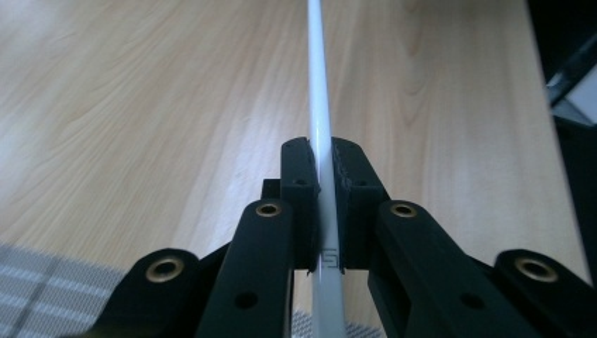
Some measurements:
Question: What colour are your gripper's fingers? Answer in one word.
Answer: Black

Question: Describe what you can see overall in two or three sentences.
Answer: Two gripper jaws reach in from the bottom of the view, with a long, pale, thin stick between them. Behind them is a light wood-grain surface, with a grey checked material at the lower left. The area past the surface's right edge is mostly dark.

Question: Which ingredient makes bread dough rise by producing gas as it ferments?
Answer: Yeast

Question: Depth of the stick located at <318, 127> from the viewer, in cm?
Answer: The camera sees the stick located at <318, 127> at a depth of 12.4 cm.

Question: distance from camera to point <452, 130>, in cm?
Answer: Point <452, 130> is at a depth of 21.1 cm.

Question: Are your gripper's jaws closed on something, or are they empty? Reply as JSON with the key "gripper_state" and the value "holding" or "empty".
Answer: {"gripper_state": "holding"}

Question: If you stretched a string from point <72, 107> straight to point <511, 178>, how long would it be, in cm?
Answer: The Euclidean distance from point <72, 107> to point <511, 178> measures 30.5 cm.

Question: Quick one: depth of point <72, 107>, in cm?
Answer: From the viewpoint of this photo, point <72, 107> is 22.0 cm away.

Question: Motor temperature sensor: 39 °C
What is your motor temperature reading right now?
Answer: 39 °C

